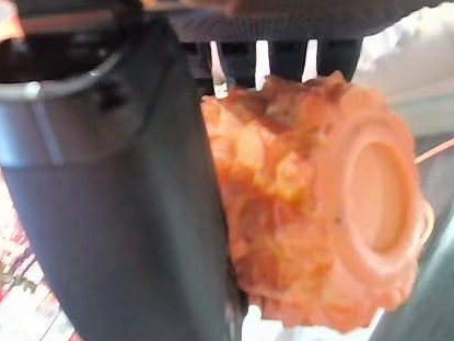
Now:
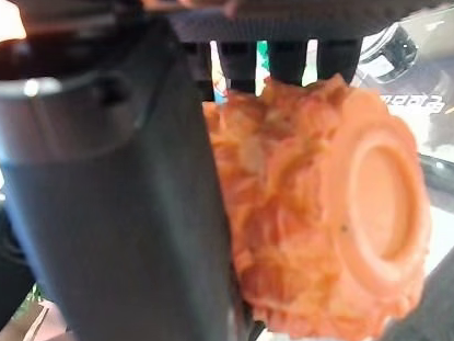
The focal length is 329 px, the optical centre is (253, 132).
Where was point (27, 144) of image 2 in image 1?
on the gripper
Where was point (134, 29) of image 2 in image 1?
on the gripper
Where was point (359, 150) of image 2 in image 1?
moved
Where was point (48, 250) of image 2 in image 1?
on the gripper
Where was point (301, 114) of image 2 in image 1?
moved
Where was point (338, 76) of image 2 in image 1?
on the gripper
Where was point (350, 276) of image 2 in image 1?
moved
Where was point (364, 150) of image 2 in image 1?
moved
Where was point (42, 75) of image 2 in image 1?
on the gripper
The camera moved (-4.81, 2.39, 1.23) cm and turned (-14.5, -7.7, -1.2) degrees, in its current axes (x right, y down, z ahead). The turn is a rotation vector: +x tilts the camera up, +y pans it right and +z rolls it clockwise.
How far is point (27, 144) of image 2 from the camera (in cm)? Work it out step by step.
Match in image 1: it moves with the camera, so can't triangulate
Depth ≈ 4.8 cm
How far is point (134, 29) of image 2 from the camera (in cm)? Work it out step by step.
Match in image 1: it moves with the camera, so can't triangulate
Depth ≈ 5.0 cm
